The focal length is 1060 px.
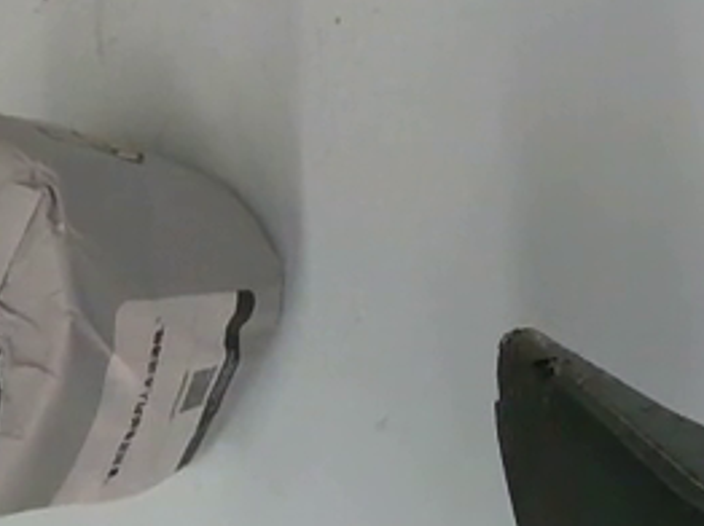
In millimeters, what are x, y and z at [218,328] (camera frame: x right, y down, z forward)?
(-40, 19, 310)

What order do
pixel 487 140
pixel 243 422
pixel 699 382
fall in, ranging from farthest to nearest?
pixel 243 422, pixel 487 140, pixel 699 382

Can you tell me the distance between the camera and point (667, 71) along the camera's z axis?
0.306m

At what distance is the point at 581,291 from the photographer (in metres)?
0.313

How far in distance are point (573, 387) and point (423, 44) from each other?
22.8 centimetres

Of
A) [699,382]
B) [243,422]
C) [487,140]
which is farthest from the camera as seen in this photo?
[243,422]

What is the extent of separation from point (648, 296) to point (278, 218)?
0.119 metres

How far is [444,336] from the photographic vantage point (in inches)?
12.88

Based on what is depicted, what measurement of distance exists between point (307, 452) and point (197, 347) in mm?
65

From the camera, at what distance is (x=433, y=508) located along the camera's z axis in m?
0.327

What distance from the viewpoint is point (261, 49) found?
35.5 centimetres

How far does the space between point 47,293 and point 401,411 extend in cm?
12.7

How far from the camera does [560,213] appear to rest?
1.036 ft

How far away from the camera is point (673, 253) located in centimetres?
30.3

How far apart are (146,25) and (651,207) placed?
0.610 ft

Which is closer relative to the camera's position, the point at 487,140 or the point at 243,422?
the point at 487,140

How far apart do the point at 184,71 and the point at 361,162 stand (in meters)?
0.076

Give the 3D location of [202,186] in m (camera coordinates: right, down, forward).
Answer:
(-0.048, -0.024, 0.331)

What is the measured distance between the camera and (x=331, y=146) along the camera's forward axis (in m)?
0.344

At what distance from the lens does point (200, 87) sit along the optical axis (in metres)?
0.364

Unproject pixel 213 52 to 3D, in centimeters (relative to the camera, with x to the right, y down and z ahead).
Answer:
(-4.9, -7.4, 36.2)

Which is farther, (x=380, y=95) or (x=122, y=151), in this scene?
(x=380, y=95)

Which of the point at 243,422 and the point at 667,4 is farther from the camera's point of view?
the point at 243,422
